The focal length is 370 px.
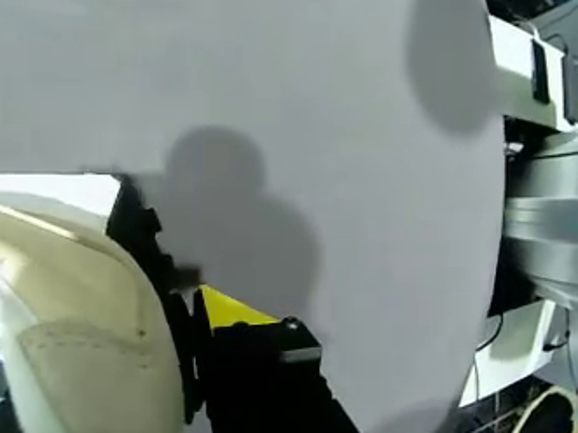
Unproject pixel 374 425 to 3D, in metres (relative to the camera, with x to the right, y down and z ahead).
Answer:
(0.105, 0.220, 0.341)

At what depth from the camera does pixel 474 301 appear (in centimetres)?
36.4

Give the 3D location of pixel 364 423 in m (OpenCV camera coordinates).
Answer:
(0.091, 0.213, 0.336)

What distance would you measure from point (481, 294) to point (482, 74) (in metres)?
0.231

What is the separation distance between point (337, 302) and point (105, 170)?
214mm

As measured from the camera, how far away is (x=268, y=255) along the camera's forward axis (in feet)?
0.931

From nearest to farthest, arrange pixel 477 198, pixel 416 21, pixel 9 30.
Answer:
1. pixel 9 30
2. pixel 416 21
3. pixel 477 198

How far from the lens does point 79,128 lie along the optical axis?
0.753 feet

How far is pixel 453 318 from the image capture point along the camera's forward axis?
0.356 metres

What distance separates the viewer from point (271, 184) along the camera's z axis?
0.279 m

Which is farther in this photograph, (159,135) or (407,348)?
(407,348)

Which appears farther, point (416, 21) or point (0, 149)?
point (416, 21)

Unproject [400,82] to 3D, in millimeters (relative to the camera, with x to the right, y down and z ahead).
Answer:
(107, -113, 311)

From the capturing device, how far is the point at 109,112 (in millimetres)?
236

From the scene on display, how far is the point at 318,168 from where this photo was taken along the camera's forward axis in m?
0.290

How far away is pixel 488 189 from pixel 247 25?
0.293 metres

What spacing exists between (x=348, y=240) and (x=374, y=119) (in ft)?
0.334

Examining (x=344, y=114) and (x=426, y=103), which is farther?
(x=426, y=103)

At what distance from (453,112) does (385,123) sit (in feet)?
0.290

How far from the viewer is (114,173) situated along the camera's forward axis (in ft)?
0.793

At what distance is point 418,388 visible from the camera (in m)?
0.353

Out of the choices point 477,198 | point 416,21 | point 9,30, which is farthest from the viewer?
point 477,198

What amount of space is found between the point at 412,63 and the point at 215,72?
0.187 metres
